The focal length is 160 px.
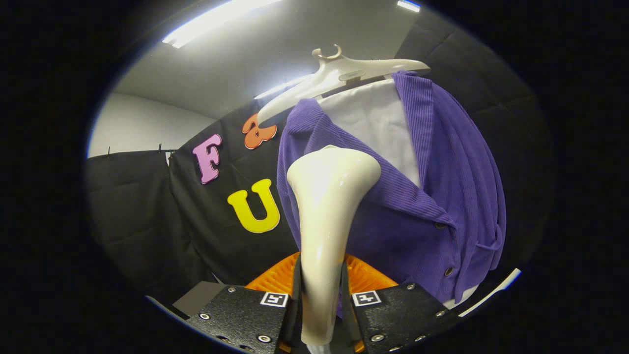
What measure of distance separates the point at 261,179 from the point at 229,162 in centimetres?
26.2

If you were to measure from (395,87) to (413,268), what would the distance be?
0.322 meters

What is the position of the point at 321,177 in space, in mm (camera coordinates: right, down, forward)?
(2, -6, 123)

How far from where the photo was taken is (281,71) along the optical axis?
1907 millimetres

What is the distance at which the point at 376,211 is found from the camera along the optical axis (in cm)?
19.3

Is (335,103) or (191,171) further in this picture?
(191,171)

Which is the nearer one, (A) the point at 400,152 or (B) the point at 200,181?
(A) the point at 400,152

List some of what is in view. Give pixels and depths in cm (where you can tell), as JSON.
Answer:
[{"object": "purple ribbed cardigan", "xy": [432, 187], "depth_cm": 17.6}, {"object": "cream garment steamer", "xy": [327, 206], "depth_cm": 11.6}, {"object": "white shirt", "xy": [376, 123], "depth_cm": 20.5}, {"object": "pale plastic hanger", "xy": [339, 73]}]

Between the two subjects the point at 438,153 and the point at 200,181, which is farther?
the point at 200,181

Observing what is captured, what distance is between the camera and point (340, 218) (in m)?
0.117

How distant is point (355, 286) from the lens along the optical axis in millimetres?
79

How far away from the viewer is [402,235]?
0.610 ft

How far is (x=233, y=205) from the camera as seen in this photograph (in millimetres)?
828

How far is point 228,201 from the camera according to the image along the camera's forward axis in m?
0.830

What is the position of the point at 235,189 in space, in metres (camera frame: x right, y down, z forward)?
(-0.479, 0.040, 0.838)

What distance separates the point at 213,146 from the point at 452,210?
1.156 metres

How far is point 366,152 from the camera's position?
0.190 metres

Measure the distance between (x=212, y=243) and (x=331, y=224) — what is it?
105.2 cm
